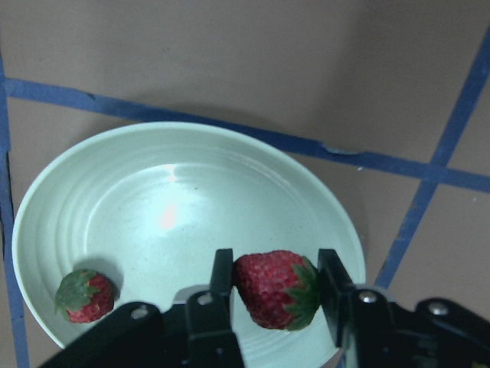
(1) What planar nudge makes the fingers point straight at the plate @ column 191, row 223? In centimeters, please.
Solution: 4.7 centimetres left; 0.5 centimetres up.
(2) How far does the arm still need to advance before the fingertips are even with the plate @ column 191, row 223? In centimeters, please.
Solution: Approx. 5.0 centimetres.
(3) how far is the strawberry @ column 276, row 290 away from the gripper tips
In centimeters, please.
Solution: Approx. 2.7 centimetres.
